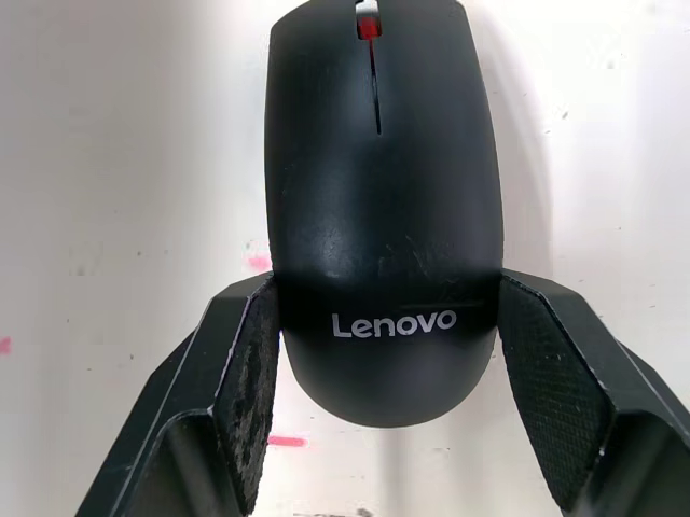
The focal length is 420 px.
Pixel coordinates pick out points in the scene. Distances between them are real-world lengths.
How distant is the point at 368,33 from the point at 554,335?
75 millimetres

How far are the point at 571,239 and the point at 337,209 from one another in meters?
0.074

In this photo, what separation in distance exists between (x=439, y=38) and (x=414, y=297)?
6.2cm

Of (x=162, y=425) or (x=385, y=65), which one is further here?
(x=385, y=65)

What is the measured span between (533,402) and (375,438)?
5.7 centimetres

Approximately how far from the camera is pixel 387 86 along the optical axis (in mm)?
91

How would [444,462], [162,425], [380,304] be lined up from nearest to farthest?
[162,425], [380,304], [444,462]

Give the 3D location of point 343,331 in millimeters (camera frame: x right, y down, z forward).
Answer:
(0, 15, 86)

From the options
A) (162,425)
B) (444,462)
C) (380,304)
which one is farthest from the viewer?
(444,462)

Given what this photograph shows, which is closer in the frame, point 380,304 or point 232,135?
point 380,304

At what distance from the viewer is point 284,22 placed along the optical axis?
0.350 ft

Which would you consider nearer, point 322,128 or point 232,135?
point 322,128

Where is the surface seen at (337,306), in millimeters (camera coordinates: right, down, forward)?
(-1, 10, 86)

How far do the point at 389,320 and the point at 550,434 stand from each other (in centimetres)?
3.4

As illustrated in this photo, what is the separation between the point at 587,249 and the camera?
0.388 feet

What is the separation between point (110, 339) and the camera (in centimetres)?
12.6

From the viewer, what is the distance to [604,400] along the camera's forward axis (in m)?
0.055

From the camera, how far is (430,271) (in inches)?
3.32

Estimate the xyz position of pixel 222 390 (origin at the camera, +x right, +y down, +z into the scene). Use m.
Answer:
(-0.017, 0.018, 0.057)

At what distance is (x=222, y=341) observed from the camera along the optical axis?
0.063 m

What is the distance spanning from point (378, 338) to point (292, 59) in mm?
68

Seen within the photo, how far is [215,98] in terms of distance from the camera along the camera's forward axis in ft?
0.422

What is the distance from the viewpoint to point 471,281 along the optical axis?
0.087 metres
